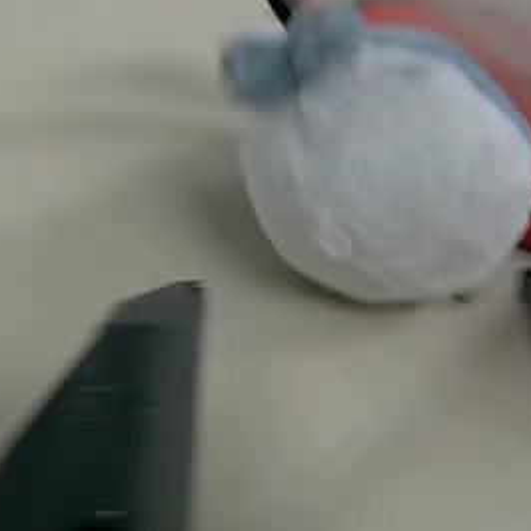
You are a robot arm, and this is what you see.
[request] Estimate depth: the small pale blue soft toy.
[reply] approximately 176 mm
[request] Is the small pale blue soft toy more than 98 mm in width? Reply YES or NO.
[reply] NO
